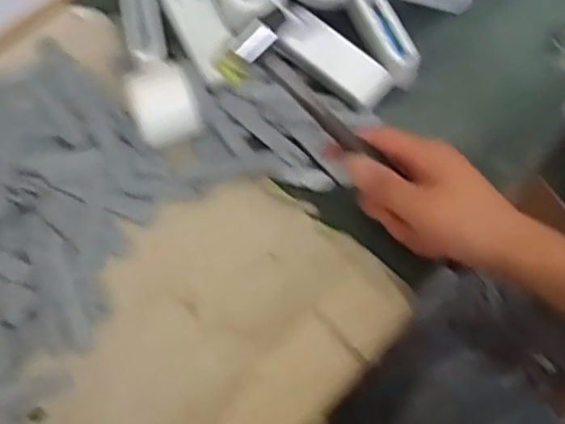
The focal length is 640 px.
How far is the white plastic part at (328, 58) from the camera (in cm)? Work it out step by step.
Edges: (285, 10), (391, 90)
Real size: about 11.3 cm
Apparent size = sqrt((391 - 285)^2 + (90 - 10)^2) = 133 px
Distance from the camera = focal length * real size / apparent size = 640 * 11.3 / 133 = 54.4 cm
